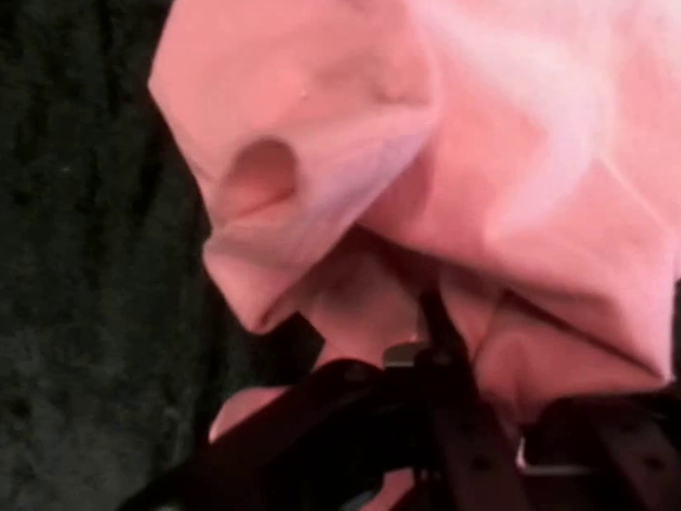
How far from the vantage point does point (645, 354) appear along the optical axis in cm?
10.3

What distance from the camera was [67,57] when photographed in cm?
16.7

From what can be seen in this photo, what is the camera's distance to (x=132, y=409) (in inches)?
7.34

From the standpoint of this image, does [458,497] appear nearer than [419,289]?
Yes

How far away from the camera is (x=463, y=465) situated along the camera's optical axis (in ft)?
0.29

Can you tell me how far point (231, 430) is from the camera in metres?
0.10

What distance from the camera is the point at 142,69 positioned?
0.549ft

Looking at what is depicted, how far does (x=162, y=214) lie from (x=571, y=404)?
0.12 metres

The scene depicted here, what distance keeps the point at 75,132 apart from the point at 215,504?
0.402 feet

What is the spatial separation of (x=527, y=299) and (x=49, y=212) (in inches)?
5.33

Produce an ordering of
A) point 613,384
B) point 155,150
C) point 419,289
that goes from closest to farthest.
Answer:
point 613,384
point 419,289
point 155,150

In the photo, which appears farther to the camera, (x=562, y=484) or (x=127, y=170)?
(x=127, y=170)

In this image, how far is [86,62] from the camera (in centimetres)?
16.7

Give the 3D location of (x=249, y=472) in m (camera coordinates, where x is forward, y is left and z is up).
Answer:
(0.093, 0.014, -0.033)

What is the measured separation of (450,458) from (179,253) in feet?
0.37

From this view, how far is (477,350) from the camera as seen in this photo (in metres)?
0.12

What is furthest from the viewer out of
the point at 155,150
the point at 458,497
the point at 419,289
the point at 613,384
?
the point at 155,150

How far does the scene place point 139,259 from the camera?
178 millimetres

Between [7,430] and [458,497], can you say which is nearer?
[458,497]

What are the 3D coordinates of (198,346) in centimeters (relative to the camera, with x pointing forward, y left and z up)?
(18.3, 4.2, -2.7)

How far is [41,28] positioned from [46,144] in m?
0.03

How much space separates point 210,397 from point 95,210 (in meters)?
0.07

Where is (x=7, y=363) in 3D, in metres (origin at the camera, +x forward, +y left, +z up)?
(0.183, 0.099, -0.032)
